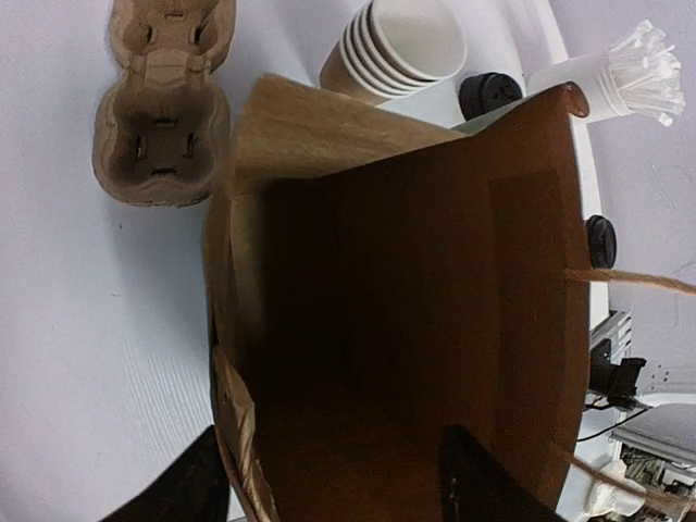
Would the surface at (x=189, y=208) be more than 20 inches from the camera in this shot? no
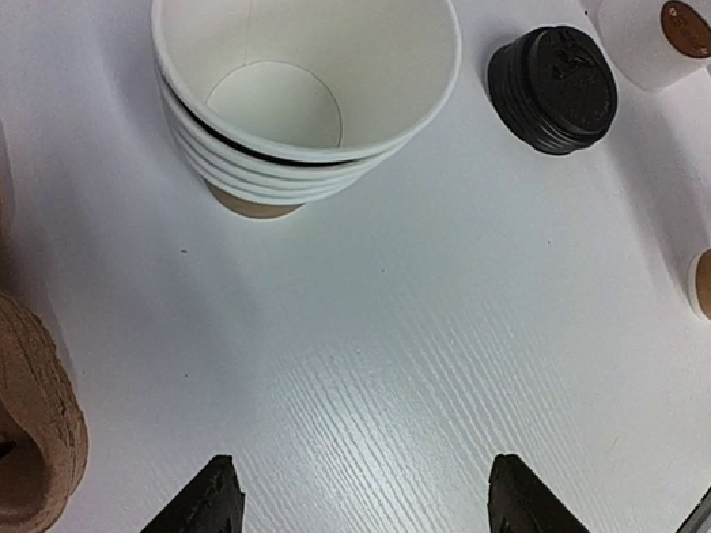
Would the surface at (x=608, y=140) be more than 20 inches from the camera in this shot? no
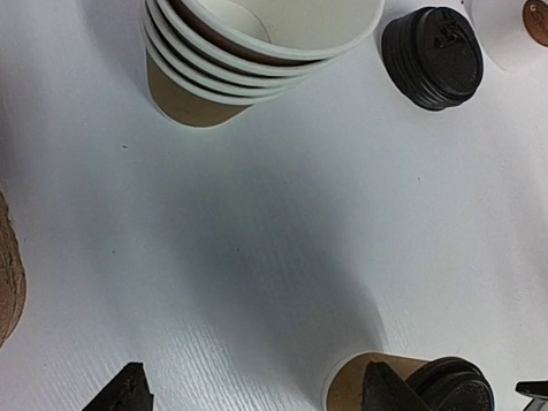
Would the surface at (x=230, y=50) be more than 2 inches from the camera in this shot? yes
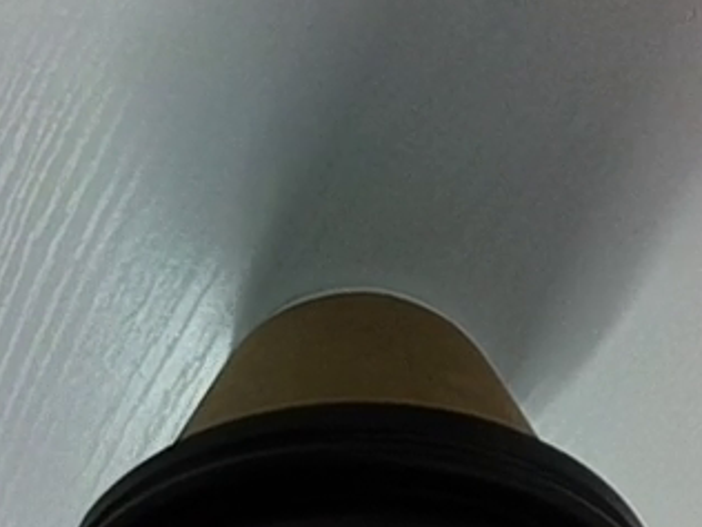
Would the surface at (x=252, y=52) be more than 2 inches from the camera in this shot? yes
